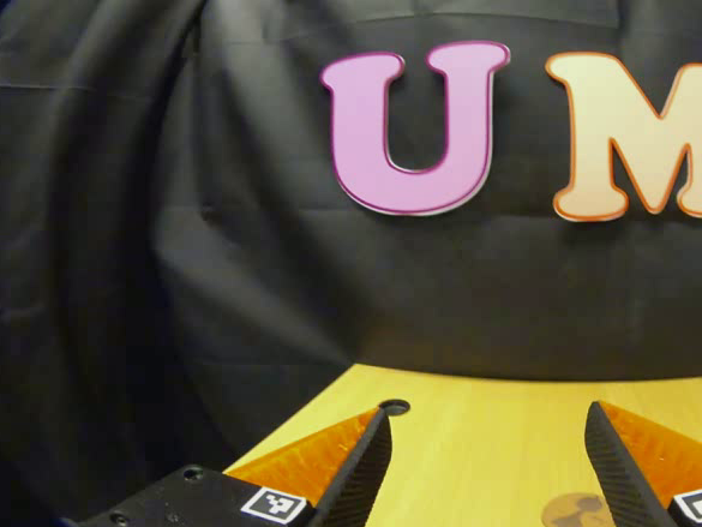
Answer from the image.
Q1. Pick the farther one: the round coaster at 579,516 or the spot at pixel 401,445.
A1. spot at pixel 401,445

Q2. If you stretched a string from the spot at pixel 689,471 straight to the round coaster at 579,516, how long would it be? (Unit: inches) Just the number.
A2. 13.1

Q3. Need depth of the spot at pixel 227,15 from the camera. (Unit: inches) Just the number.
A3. 25.2

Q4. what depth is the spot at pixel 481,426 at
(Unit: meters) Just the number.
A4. 0.474

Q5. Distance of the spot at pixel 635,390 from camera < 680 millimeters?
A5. Yes

